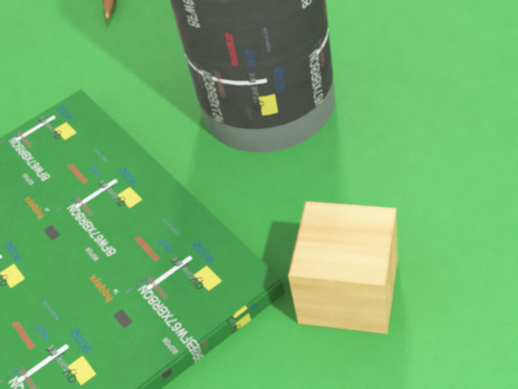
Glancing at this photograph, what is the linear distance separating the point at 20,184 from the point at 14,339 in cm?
8.1

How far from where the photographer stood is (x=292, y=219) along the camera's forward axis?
33.1 cm

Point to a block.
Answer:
[345,267]

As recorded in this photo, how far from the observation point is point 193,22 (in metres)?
0.31

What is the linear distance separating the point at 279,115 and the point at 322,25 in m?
0.04

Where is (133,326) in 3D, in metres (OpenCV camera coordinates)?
(-0.047, 0.049, 0.298)

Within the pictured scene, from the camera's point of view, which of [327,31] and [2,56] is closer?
[327,31]

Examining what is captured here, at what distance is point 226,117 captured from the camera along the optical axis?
347 mm

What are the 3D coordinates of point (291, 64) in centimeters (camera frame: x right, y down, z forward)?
(1.3, -5.3, 32.4)

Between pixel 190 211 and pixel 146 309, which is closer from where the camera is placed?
pixel 146 309

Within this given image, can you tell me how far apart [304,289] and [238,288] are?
0.03 meters

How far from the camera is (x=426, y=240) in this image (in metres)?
0.32

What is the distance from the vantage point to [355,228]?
0.28 m

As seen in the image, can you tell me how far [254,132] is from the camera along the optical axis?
1.145ft

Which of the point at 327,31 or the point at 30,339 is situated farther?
the point at 327,31

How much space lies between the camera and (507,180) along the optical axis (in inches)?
12.91

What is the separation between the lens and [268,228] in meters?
0.33

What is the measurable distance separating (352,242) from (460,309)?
0.05 metres
